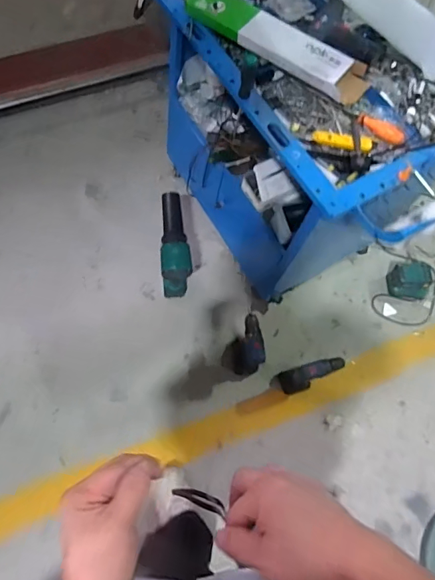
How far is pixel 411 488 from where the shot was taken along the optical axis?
1514 mm

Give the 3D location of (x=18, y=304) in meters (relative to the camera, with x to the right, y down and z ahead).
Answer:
(-0.705, 0.047, 1.512)

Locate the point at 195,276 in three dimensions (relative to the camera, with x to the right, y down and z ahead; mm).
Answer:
(-90, -59, 1648)

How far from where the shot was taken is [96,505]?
39.4 centimetres

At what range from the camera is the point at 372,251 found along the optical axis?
69.65 inches

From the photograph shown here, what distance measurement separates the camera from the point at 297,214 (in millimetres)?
1269

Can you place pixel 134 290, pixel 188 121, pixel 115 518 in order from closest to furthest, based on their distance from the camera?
pixel 115 518
pixel 188 121
pixel 134 290

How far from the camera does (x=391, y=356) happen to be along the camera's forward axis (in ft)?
5.47

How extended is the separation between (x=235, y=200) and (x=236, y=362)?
54.6cm

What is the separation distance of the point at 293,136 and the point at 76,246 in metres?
0.97

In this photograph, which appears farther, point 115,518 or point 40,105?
point 40,105

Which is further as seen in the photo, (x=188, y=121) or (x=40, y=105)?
(x=40, y=105)

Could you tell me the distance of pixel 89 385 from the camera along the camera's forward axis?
4.904ft

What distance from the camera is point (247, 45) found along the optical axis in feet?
3.27

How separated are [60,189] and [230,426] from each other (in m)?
1.11

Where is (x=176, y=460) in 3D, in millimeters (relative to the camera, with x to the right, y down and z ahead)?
(-131, 502, 1389)

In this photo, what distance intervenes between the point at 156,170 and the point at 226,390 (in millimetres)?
909

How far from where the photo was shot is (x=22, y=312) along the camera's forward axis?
150.5 cm

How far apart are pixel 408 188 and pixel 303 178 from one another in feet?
1.09

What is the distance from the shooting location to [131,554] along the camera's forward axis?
384mm

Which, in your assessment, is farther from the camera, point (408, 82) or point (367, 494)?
point (367, 494)

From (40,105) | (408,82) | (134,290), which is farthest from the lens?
(40,105)

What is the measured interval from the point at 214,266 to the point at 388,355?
0.69m
